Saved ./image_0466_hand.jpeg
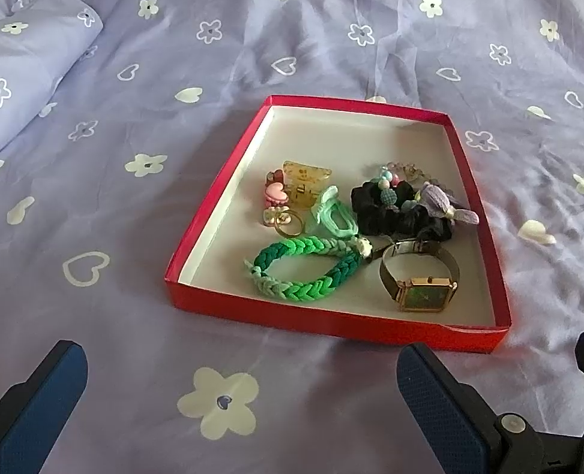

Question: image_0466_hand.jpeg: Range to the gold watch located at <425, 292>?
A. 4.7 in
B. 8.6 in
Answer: B. 8.6 in

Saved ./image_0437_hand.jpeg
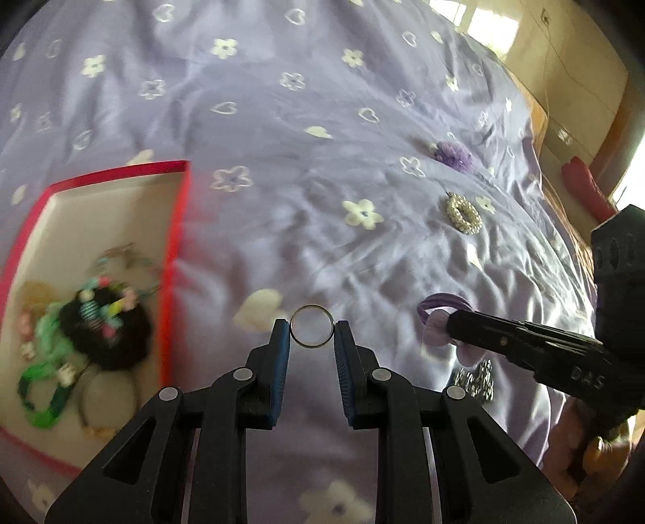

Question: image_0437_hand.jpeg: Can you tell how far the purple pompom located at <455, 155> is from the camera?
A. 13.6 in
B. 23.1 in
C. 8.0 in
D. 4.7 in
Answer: A. 13.6 in

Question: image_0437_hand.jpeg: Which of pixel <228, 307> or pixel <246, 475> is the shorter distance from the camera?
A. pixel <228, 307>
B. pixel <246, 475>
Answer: B. pixel <246, 475>

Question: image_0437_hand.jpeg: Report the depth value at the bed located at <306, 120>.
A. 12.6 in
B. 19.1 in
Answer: A. 12.6 in

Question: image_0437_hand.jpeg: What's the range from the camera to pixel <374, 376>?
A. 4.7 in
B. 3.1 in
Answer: B. 3.1 in

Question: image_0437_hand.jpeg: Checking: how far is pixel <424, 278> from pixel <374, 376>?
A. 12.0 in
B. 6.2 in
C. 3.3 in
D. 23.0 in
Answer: B. 6.2 in

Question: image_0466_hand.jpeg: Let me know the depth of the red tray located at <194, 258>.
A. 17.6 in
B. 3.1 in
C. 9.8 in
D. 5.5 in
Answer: C. 9.8 in

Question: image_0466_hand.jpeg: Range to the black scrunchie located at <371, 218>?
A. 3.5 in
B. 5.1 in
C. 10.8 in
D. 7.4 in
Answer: C. 10.8 in

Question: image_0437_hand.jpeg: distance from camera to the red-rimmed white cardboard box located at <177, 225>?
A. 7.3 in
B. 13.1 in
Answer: A. 7.3 in

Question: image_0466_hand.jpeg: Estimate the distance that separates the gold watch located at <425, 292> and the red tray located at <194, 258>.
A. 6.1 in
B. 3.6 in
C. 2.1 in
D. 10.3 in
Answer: A. 6.1 in

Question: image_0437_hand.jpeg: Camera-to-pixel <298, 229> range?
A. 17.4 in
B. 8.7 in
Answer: B. 8.7 in

